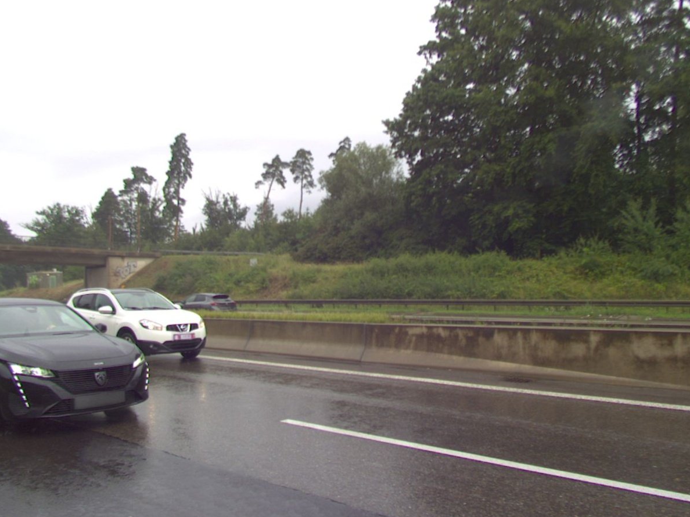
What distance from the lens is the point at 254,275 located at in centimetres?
5442

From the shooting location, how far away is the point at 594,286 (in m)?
34.7

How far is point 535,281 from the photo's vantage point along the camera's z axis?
36.7m

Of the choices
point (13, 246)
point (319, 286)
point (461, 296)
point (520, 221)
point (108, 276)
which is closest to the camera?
point (461, 296)

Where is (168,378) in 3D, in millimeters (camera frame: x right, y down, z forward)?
(-3886, 2568, 12406)

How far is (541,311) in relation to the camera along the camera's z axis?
1271 inches

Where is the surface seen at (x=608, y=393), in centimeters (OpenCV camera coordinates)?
(401, 202, 907)

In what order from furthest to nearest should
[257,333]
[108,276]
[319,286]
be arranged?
[108,276] → [319,286] → [257,333]

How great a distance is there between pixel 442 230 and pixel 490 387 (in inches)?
1600

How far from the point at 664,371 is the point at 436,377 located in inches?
142

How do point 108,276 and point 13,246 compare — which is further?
point 108,276

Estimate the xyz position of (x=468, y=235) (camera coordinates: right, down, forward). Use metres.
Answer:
(10.16, -1.82, 48.96)

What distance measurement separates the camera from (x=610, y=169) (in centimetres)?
4081

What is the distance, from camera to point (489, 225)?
4476 cm

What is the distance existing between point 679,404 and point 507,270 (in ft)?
101

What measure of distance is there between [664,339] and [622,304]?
75.6 feet

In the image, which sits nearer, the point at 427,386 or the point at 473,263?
the point at 427,386

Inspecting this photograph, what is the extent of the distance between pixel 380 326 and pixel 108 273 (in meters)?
60.5

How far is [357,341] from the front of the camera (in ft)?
39.8

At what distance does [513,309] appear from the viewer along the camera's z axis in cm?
3338

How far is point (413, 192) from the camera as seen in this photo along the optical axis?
5441cm

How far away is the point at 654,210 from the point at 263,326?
28.3 metres

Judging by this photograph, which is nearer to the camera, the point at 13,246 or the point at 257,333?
the point at 257,333
